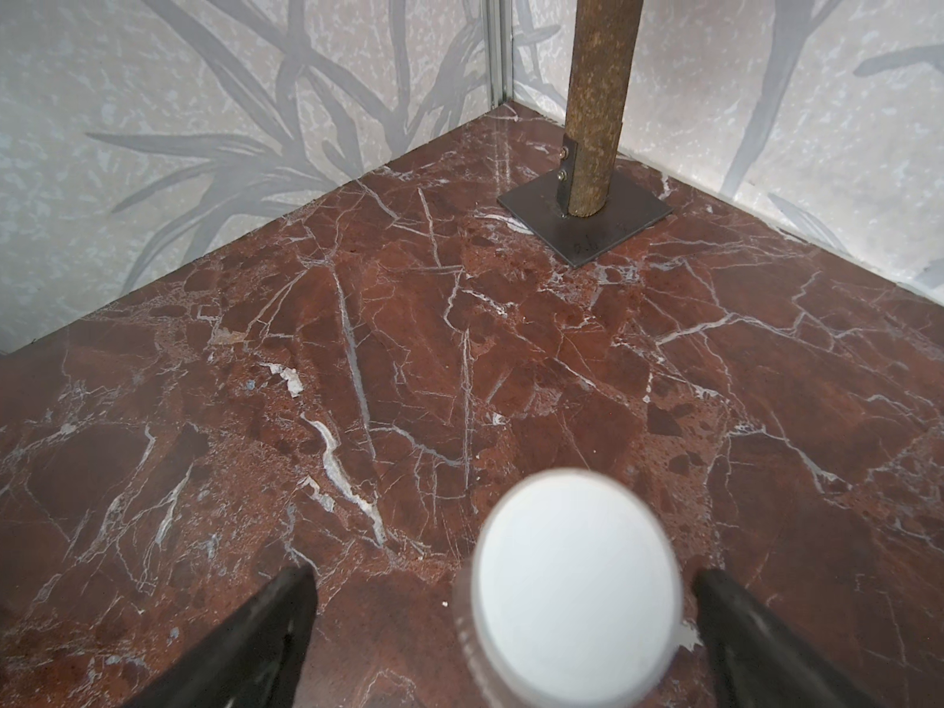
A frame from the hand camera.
The camera's distance to the white cap at (x=577, y=588) comes out to seven centimetres.
The white cap at (x=577, y=588) is positioned to the gripper's right.
